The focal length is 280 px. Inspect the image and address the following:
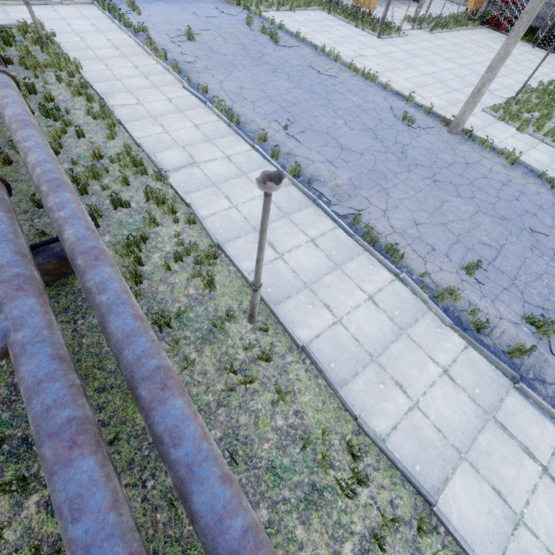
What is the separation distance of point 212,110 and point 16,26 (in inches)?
372

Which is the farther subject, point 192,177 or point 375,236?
point 192,177

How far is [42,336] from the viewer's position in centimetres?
364

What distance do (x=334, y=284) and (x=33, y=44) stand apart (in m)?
15.3

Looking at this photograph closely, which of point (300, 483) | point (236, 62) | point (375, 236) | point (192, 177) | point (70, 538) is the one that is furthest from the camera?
point (236, 62)

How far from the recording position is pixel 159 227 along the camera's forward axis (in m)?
6.59

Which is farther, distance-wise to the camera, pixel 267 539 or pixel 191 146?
pixel 191 146

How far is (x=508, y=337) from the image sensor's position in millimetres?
6098

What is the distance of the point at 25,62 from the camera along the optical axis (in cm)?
979

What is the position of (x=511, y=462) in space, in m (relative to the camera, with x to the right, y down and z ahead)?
(3.93, 3.11, 4.66)

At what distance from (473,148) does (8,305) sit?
576 inches

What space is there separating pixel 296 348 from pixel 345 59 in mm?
16766

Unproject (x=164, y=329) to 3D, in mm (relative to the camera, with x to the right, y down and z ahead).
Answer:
(-2116, 981, 5188)

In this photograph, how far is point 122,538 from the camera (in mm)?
2705

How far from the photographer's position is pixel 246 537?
2.78 m

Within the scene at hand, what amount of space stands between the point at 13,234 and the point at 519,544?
911cm

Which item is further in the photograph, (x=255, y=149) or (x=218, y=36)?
(x=218, y=36)

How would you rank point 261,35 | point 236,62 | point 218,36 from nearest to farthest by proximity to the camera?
1. point 236,62
2. point 218,36
3. point 261,35

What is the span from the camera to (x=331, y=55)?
48.8 ft

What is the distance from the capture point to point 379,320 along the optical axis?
5918 millimetres

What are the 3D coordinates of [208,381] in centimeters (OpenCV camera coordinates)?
(-118, 179, 477)

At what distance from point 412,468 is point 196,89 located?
13.3m

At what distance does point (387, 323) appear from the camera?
589cm
